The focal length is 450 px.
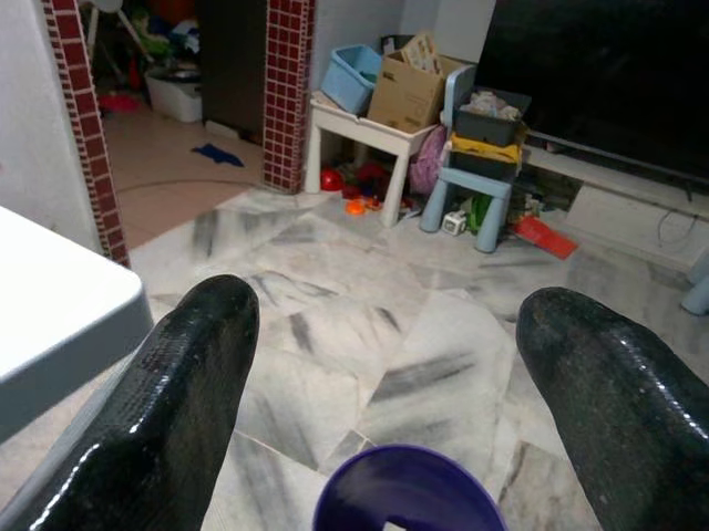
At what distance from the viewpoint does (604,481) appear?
72mm

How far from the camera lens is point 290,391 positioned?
1.125 metres

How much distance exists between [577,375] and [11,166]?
1126 millimetres

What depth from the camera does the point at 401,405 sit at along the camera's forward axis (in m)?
1.147

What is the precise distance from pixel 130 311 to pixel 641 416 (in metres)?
0.297

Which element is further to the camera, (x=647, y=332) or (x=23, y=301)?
(x=23, y=301)

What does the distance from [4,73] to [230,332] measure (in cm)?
106.8

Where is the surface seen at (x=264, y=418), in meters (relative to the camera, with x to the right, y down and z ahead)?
(-0.221, 0.351, 1.052)

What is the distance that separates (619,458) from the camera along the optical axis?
68mm

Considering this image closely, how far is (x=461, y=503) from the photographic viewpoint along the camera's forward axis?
2.381 ft

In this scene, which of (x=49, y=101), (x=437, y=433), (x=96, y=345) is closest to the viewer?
(x=96, y=345)

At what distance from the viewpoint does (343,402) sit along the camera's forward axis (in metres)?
1.124

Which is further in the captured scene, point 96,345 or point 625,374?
point 96,345

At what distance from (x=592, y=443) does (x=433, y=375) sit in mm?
1209

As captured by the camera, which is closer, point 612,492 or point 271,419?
point 612,492

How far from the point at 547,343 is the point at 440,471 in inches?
28.23

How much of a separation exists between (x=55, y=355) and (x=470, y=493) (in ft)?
2.097

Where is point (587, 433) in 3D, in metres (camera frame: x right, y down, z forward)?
(0.039, 0.028, 0.076)

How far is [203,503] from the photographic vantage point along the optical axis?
0.072 m

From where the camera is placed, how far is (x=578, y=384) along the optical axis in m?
0.079

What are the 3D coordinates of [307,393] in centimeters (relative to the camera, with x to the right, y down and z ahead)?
(-12.8, 31.2, 112.7)

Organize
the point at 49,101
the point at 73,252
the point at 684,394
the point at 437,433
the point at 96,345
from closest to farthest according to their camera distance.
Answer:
the point at 684,394, the point at 96,345, the point at 73,252, the point at 49,101, the point at 437,433

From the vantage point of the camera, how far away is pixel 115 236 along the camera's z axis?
45.27 inches
